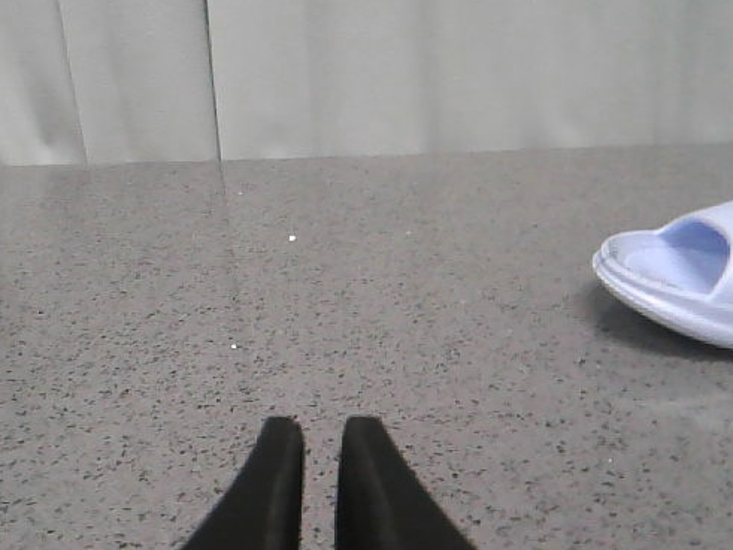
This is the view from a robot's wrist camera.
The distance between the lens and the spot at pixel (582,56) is 0.597 m.
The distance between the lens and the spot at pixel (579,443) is 0.266 m.
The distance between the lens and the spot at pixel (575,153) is 0.613 m.
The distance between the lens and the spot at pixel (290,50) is 0.592 m.
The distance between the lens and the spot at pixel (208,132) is 0.620 m.
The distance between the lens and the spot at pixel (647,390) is 0.295 m.
